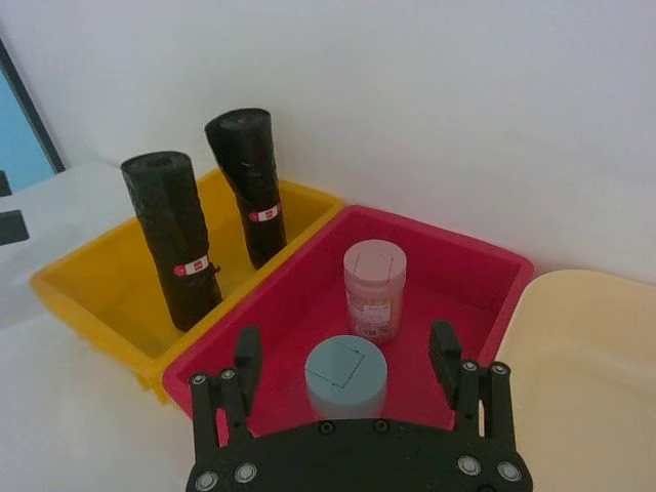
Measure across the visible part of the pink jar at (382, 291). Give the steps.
True span ~ 4.5 cm
Opposite edges: (345, 291), (403, 291)
Apparent span = 403 - 345 = 58 px
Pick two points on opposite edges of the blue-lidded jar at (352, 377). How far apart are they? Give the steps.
True span ~ 4.7 cm
Opposite edges: (305, 377), (386, 377)
Apparent span = 386 - 305 = 81 px
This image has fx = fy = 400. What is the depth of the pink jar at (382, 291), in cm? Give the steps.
Depth = focal length * true span / apparent span = 400 * 4.5 / 58 = 31.0 cm
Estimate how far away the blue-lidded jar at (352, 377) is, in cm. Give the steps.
Depth = focal length * true span / apparent span = 400 * 4.7 / 81 = 23.2 cm
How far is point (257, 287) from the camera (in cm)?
32.0
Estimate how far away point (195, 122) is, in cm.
49.1
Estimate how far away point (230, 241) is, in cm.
47.5
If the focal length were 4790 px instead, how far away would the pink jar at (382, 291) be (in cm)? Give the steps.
Depth = focal length * true span / apparent span = 4790 * 4.5 / 58 = 371.6 cm
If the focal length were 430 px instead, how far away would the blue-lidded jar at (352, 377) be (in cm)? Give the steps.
Depth = focal length * true span / apparent span = 430 * 4.7 / 81 = 25.0 cm
